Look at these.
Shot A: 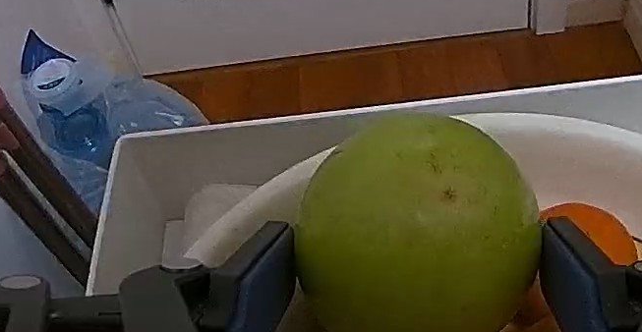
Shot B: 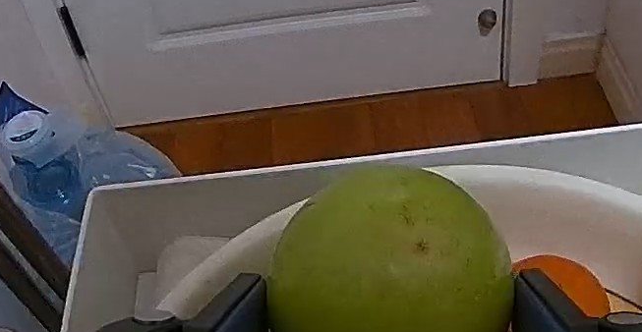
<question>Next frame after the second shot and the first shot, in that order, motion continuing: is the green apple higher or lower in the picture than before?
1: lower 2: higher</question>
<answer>2: higher</answer>
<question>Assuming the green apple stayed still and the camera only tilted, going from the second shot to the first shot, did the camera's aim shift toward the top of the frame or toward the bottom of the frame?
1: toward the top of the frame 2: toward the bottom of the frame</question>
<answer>2: toward the bottom of the frame</answer>
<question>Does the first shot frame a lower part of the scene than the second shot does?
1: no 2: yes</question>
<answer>2: yes</answer>
